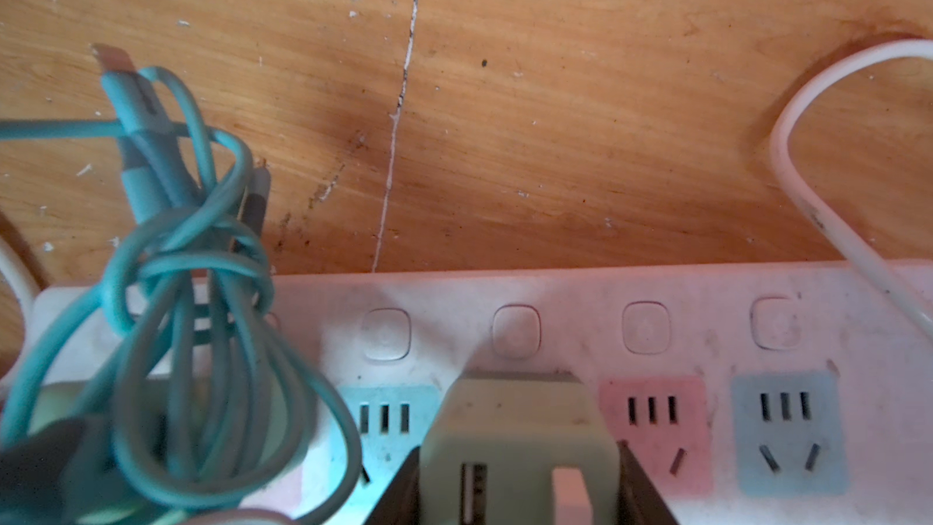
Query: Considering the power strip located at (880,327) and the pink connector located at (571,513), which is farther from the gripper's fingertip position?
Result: the power strip
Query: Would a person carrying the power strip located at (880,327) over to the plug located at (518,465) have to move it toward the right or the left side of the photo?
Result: left
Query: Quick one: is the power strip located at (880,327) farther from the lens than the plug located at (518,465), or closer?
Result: farther
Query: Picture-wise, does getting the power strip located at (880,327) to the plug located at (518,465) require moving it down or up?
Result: down
